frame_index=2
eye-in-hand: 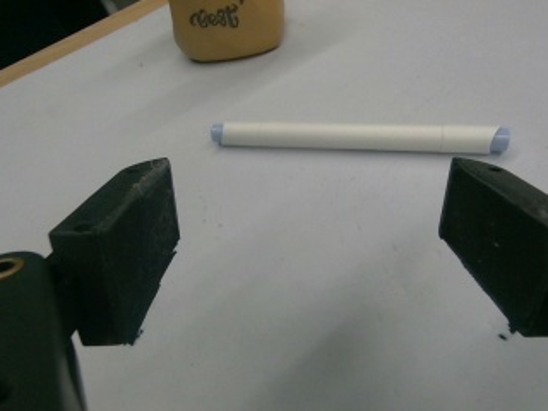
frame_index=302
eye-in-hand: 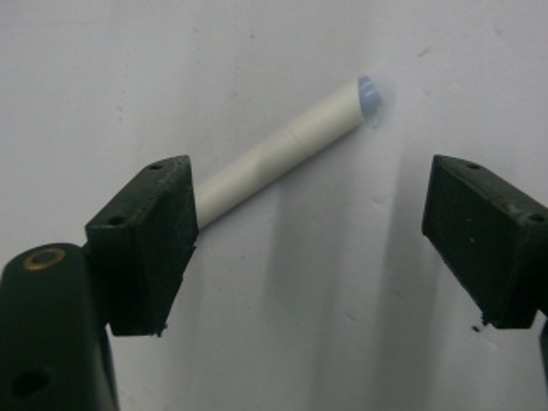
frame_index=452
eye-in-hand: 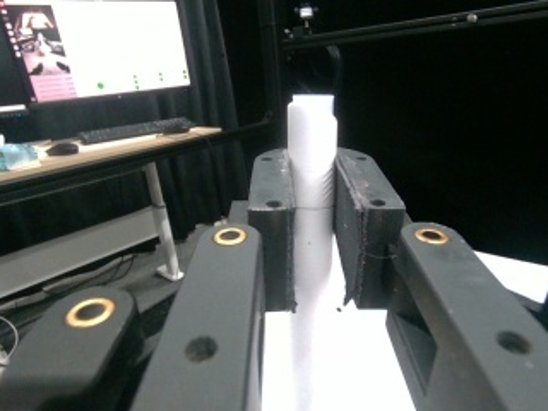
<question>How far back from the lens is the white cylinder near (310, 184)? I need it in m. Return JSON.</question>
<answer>{"result_m": 0.105}</answer>
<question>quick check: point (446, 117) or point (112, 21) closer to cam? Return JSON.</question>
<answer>{"result": "point (446, 117)"}</answer>
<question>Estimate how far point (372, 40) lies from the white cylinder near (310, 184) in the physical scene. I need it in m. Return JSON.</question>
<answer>{"result_m": 1.136}</answer>
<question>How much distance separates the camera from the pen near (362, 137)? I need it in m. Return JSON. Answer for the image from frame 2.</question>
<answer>{"result_m": 0.178}</answer>
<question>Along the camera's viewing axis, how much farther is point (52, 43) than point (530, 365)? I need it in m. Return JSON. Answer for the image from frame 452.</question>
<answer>{"result_m": 1.250}</answer>
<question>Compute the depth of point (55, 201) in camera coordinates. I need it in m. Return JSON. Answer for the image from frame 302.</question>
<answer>{"result_m": 0.155}</answer>
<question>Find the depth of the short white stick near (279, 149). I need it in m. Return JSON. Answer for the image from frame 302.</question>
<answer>{"result_m": 0.120}</answer>
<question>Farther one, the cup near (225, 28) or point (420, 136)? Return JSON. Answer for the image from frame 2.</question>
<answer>{"result": "cup near (225, 28)"}</answer>
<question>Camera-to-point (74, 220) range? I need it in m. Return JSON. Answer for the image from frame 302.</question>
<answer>{"result_m": 0.152}</answer>
